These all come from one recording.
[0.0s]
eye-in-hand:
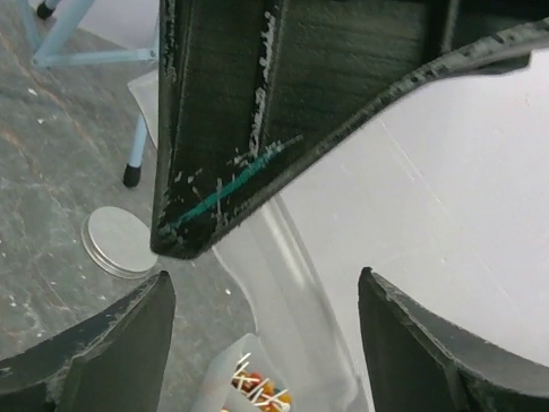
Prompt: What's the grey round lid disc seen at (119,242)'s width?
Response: The grey round lid disc seen at (119,242): about 0.080 m.

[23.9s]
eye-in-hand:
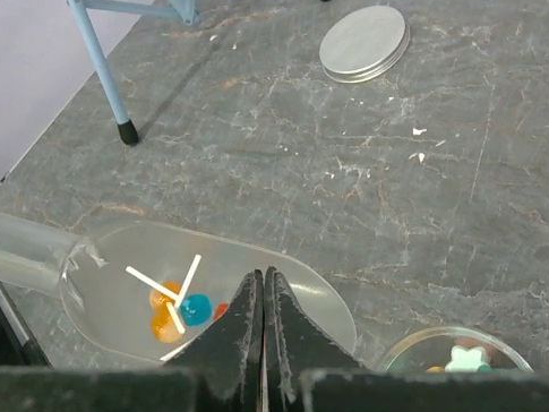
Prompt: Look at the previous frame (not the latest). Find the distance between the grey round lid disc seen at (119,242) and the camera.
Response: Roughly 0.495 m.

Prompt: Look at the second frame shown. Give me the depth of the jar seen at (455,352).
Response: Looks like 0.267 m.

